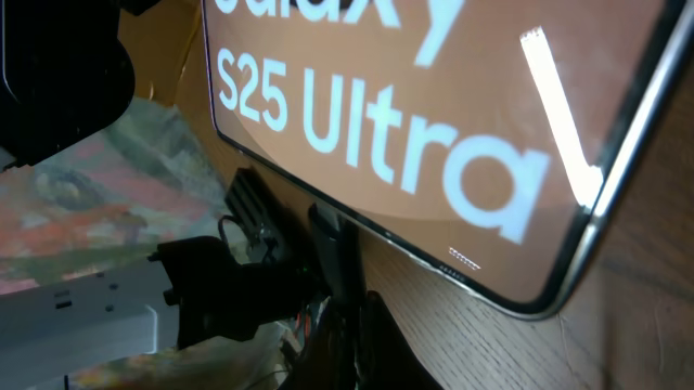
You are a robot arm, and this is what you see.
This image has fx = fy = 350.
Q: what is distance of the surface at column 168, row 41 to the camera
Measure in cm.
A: 70.5
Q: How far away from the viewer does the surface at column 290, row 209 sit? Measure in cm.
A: 44.9
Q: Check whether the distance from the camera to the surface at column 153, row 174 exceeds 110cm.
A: No.
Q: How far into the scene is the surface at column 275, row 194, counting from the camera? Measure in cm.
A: 47.1
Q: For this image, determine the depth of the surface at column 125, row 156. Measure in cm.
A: 77.8
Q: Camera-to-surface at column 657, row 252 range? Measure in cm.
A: 20.7
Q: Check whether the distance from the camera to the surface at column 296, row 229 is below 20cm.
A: No.
